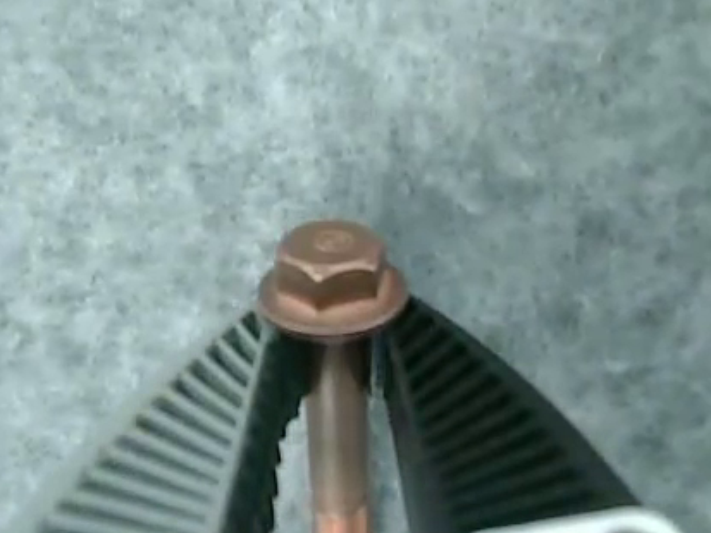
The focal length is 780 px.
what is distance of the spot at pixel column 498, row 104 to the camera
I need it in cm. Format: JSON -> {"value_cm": 14.4}
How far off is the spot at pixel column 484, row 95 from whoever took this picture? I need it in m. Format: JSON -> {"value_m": 0.144}
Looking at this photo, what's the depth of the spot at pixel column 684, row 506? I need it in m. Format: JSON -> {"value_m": 0.145}
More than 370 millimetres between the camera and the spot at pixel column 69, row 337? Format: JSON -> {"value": false}
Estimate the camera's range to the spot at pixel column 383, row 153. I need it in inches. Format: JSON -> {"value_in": 5.7}
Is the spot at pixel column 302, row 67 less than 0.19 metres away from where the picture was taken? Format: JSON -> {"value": true}
